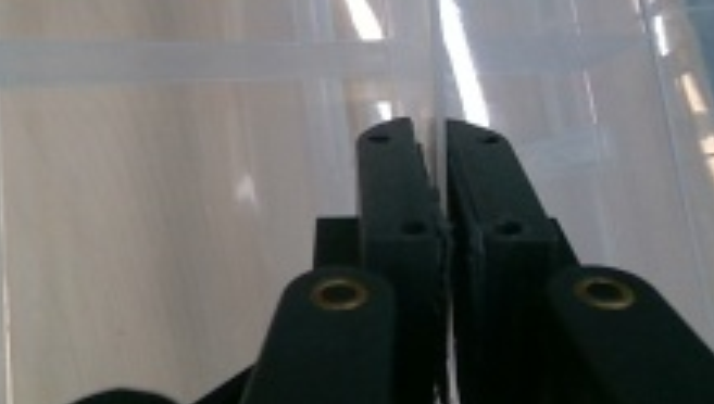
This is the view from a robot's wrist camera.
Please report the distance between the lens and point (295, 317). Answer in centimetres. Roughly is fine. Just the number.
7
Please report the distance between the lens and point (500, 366). Answer in centimetres. Roughly is fine. Just the number.
8
Please report the distance between the lens and point (477, 379). Answer in centimetres. Roughly is fine. Just the number.
8
Please report the distance between the lens and point (656, 366). Answer in centimetres. Roughly is fine. Just the number.
6
Please report the distance between the lens and point (490, 259). Answer in centimetres. Roughly is fine. Just the number.
8
Please report the distance between the lens and point (497, 167). Answer in centimetres. Roughly is fine. Just the number.
9
Point (559, 259) — depth? Answer in centimetres. Roughly is fine. Just the number.
8
